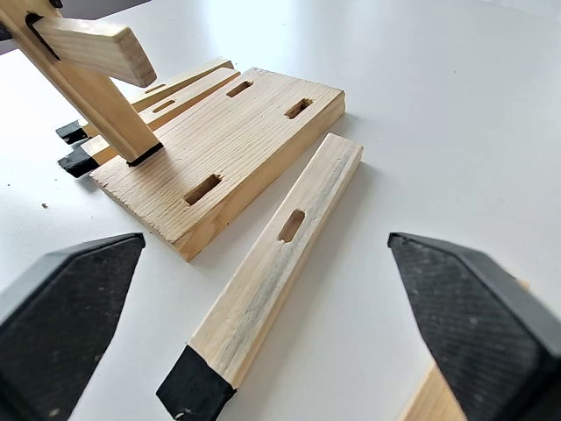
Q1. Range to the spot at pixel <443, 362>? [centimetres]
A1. about 7.0cm

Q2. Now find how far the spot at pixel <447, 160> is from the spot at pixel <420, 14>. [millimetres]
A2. about 285mm

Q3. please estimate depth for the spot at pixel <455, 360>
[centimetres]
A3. about 6.6cm

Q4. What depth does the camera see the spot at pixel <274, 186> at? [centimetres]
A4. about 21.6cm

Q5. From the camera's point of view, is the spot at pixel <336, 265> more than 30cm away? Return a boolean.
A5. false

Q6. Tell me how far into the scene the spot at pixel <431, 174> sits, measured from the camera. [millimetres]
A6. about 199mm

